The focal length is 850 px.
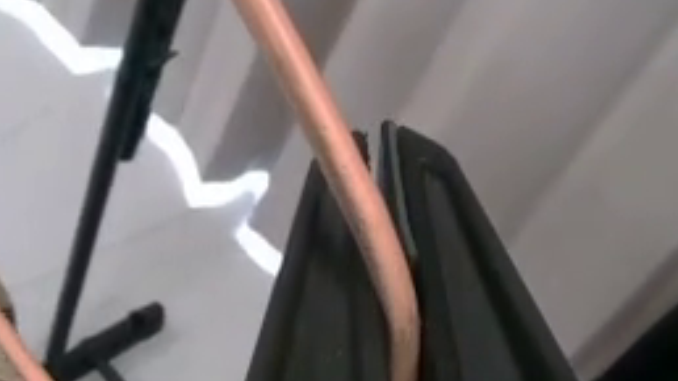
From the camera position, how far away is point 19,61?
4.941 feet

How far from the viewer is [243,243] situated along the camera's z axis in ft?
4.673

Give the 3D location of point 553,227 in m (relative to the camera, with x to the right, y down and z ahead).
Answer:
(0.274, 0.047, 1.114)

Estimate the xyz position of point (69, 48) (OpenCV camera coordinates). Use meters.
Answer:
(-0.510, -0.268, 1.569)

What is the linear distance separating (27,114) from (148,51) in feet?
2.478

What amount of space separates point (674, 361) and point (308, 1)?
0.835 metres

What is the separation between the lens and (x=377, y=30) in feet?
3.922

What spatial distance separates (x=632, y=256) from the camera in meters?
1.054

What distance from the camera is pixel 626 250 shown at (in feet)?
3.465

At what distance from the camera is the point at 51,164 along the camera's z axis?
1.382 meters

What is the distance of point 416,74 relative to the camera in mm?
1177

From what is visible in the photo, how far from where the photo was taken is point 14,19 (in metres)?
1.571

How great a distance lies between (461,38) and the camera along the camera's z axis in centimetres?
111.0

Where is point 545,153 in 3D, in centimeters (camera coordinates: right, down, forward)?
(25.7, -4.7, 108.3)

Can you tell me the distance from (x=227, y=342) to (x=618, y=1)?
2.404 ft

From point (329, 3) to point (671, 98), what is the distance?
0.503 meters
